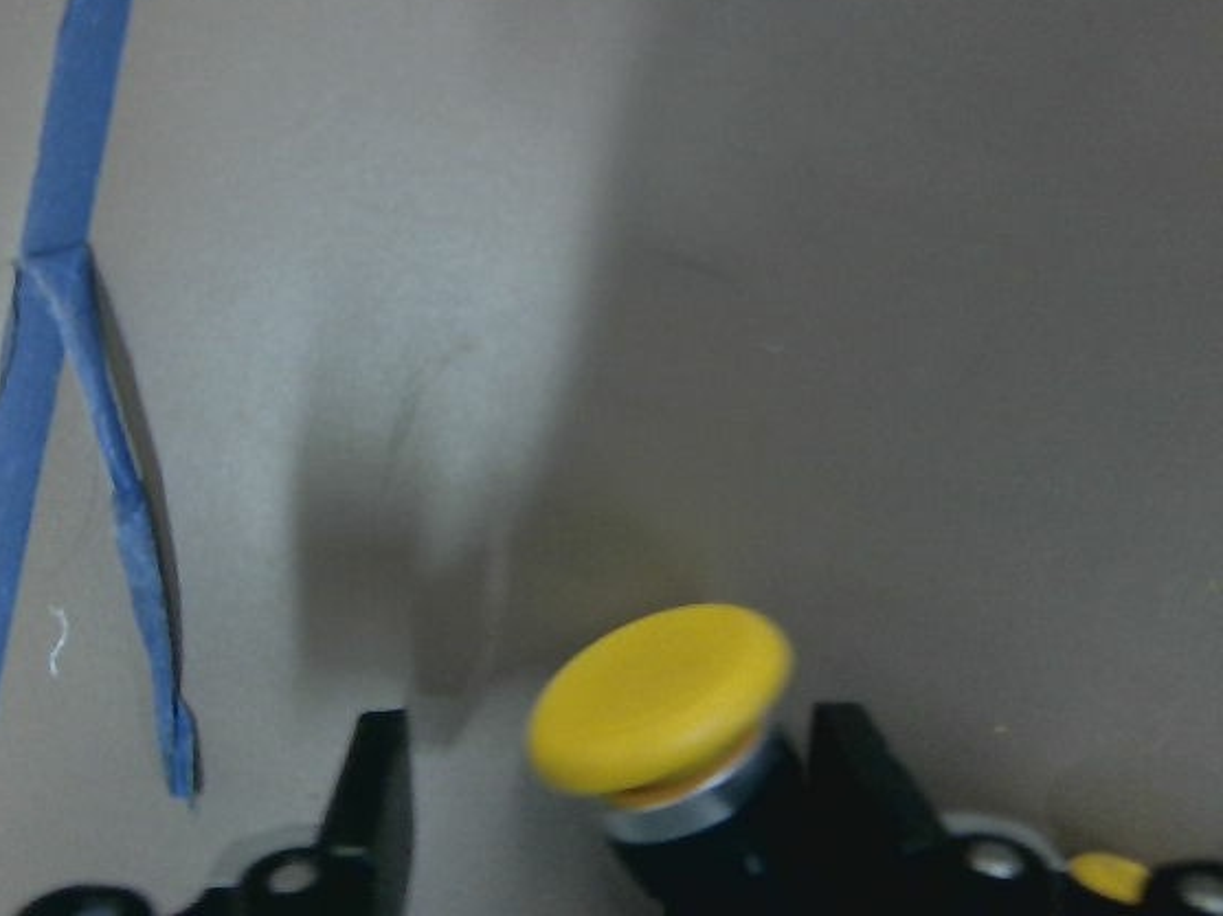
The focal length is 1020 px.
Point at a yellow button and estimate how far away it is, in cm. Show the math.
Pixel: (655, 706)
Edges: (531, 736), (790, 661)
Size in pixels = √((790 − 531)² + (736 − 661)²) = 270 px
Real size ≈ 3.7 cm
Depth = focal length × real size ÷ size in pixels = 1020 × 3.7 ÷ 270 = 14.0 cm
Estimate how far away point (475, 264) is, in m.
0.157
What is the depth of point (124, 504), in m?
0.164
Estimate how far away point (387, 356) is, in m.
0.159
